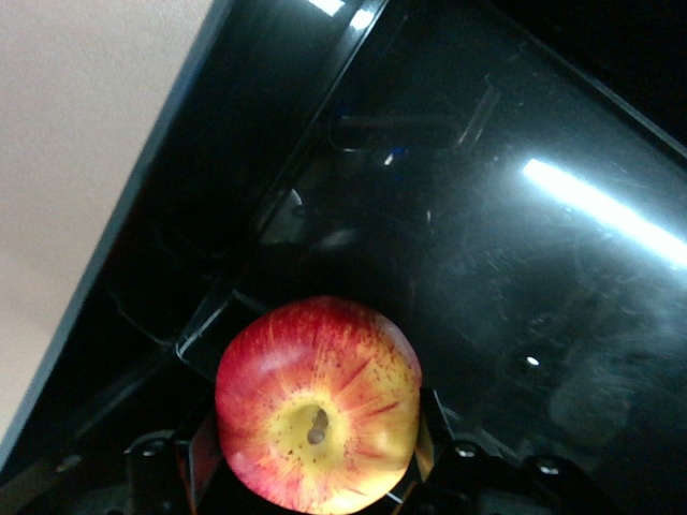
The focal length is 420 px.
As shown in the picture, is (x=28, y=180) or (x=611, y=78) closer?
(x=611, y=78)

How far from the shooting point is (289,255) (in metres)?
0.197

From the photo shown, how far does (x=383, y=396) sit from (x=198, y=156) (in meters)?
0.086

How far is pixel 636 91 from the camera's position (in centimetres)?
15.5

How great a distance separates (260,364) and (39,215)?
0.167 metres

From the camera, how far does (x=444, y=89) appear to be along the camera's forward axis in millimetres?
169

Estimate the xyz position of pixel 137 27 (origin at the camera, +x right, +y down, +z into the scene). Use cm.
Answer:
(-9.1, -10.2, 17.9)

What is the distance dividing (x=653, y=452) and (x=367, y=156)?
20.1 centimetres

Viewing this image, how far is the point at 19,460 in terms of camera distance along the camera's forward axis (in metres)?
0.130

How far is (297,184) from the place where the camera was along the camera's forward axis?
187 mm

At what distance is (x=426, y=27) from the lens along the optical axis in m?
0.163

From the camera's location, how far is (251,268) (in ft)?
0.661

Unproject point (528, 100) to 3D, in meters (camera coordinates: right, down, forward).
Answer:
(0.073, -0.065, 0.166)

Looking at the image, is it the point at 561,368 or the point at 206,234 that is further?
the point at 561,368

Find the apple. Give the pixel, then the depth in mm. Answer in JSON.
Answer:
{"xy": [319, 402], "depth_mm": 127}

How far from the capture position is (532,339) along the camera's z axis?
195 mm

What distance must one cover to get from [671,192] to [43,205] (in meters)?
0.291

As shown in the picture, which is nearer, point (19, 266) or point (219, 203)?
point (219, 203)
